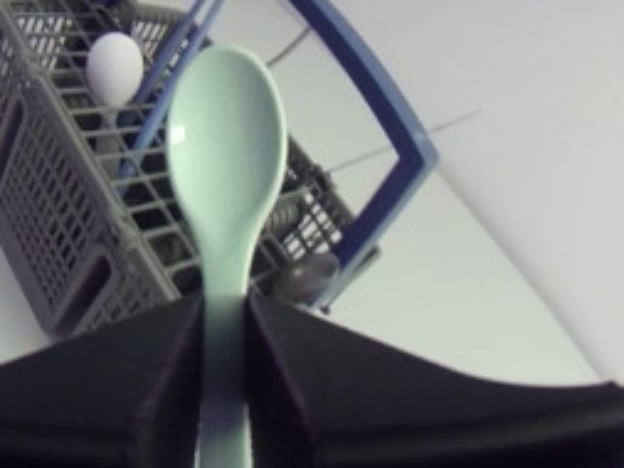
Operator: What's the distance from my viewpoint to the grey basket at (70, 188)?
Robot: 24.8 centimeters.
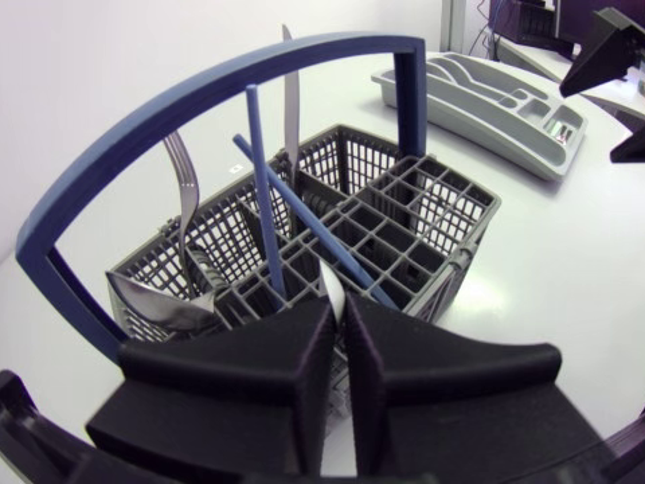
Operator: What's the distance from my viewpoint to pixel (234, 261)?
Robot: 23.9 centimeters.
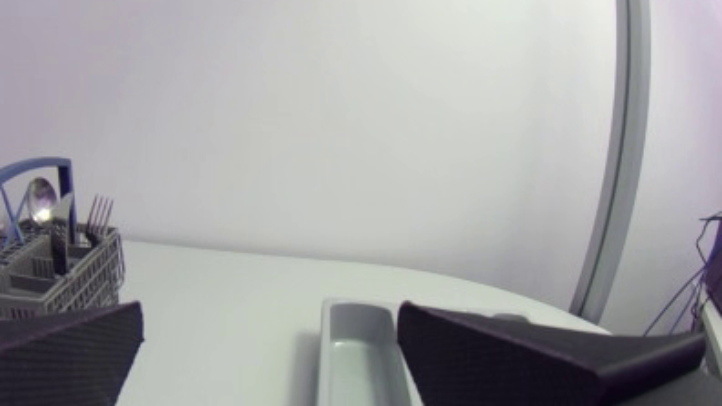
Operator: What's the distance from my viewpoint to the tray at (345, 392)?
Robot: 41.0 centimeters.
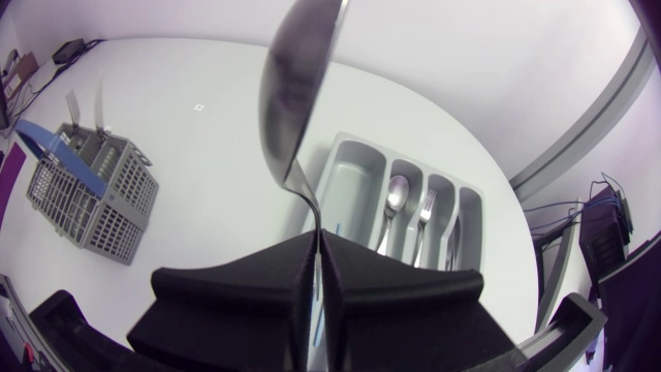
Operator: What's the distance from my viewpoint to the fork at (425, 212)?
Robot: 35.6 centimeters.
